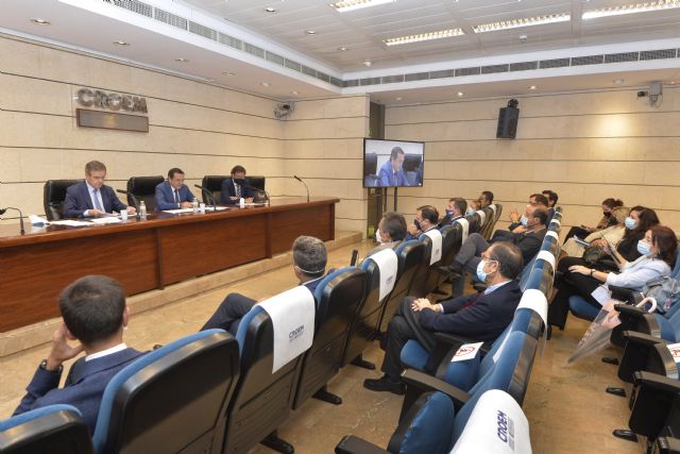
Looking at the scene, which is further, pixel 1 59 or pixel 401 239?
pixel 1 59

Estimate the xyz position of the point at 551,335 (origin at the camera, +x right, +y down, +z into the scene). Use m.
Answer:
(1.95, 1.00, 3.65)

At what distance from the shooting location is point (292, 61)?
6.59 meters

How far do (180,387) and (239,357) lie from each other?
242 mm

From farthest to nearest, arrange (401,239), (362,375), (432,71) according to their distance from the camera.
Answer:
(432,71), (401,239), (362,375)

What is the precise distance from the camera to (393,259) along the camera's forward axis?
100 inches

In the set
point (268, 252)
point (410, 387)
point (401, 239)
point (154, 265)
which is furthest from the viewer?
point (268, 252)

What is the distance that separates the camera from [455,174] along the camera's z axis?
28.5 feet

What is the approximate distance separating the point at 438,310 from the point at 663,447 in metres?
1.29

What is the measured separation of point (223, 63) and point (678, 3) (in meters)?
5.75

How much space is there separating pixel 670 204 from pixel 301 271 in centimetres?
763

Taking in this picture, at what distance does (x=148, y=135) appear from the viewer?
6.20 metres

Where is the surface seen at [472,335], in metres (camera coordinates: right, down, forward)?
(0.70, 0.58, 2.11)

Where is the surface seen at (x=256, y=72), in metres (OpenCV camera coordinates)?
(-1.32, -2.45, 6.31)

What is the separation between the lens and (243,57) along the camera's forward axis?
5.65 metres

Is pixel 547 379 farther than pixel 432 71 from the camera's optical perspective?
No

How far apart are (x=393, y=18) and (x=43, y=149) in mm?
4800

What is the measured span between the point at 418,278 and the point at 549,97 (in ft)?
20.5

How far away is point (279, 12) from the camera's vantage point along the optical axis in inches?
195

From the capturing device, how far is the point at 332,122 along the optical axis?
8367 mm

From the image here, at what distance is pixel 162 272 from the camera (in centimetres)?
418

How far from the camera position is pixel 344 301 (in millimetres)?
2021

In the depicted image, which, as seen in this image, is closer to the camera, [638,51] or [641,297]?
[641,297]
